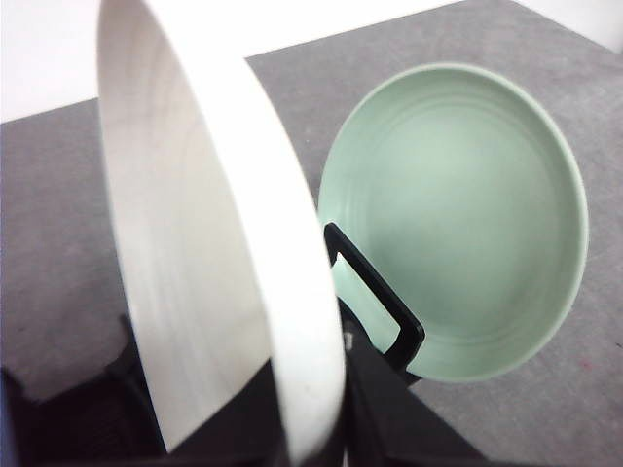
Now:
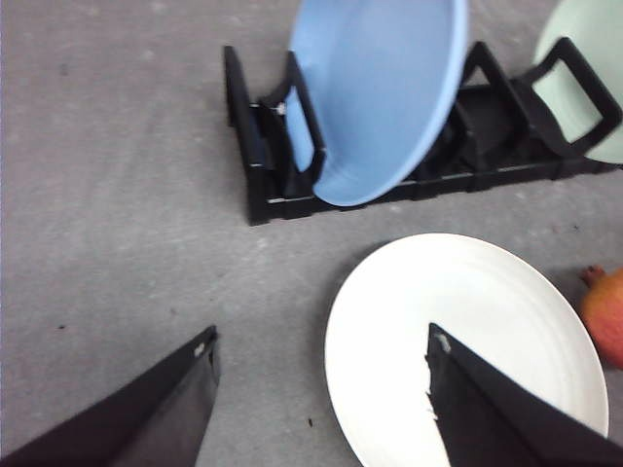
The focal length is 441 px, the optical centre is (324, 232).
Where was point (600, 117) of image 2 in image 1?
[398, 326]
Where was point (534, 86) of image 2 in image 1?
hidden
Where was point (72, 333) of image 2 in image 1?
out of view
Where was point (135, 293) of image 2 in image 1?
out of view
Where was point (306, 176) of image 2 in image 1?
out of view
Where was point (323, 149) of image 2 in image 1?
out of view
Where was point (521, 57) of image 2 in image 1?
hidden
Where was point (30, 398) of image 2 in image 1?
out of view
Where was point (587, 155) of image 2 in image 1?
[404, 373]
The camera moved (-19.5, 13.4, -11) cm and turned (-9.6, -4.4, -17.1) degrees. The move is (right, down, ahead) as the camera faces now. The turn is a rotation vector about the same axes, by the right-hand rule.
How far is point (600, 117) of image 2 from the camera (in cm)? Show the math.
Match in image 1: (398, 326)
Lens distortion: small
With the camera's turn undone = (398, 326) rotated by (9.6, 4.4, 17.1) degrees = (411, 275)
Disparity in x = 411 − 600 = -189 px
Pixels from centre = 411 − 324 = 87 px
Depth = (focal length × move right − pixels from centre × move ahead) / disparity = (441 × (-19.5) − 87 × (-11)) / (-189) = (-8599.5 − (-957)) / (-189) = -7642.5 / (-189) = 40.4 cm
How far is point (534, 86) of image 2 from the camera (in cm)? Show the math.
Match in image 1: hidden, so can't triangulate
Estimated depth ≈ 46.3 cm
